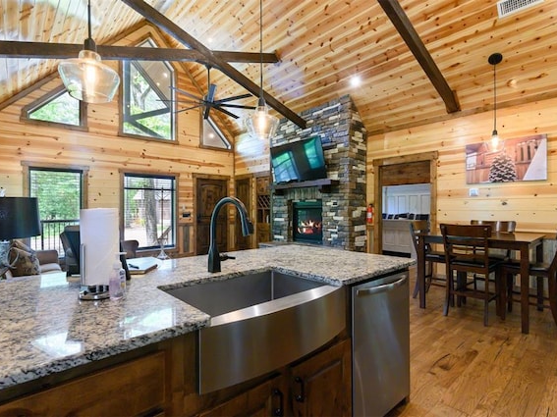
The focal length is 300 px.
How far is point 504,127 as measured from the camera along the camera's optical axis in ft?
13.9

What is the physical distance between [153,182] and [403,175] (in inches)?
196

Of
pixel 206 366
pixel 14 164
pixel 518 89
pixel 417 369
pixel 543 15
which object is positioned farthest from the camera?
pixel 14 164

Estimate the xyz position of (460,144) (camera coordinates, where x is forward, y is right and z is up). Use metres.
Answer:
(4.63, 2.71, 0.96)

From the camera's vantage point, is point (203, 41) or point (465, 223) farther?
point (203, 41)

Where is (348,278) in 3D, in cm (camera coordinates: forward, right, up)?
(147, 33, -34)

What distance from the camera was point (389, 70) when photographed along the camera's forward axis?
450cm

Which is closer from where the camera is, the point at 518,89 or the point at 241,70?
the point at 518,89

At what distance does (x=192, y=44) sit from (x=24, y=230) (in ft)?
12.1

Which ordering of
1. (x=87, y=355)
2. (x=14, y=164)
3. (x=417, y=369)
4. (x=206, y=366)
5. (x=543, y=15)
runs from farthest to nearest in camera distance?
(x=14, y=164)
(x=543, y=15)
(x=417, y=369)
(x=206, y=366)
(x=87, y=355)

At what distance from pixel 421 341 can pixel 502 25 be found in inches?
141

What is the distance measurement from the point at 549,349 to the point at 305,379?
8.60 feet

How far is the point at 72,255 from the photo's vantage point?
1.36 m

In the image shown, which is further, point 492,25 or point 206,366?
point 492,25

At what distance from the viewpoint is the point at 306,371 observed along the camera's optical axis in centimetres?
123

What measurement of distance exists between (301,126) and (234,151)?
2296 millimetres

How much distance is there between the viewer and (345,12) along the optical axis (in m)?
4.00

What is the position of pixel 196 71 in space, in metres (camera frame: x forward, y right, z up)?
(6.63, -1.80, 3.03)

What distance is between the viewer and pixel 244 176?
7431 millimetres

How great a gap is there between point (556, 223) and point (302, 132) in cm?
407

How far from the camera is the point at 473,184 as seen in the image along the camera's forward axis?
452 centimetres

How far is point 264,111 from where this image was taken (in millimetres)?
2985

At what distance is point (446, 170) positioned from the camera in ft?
15.7
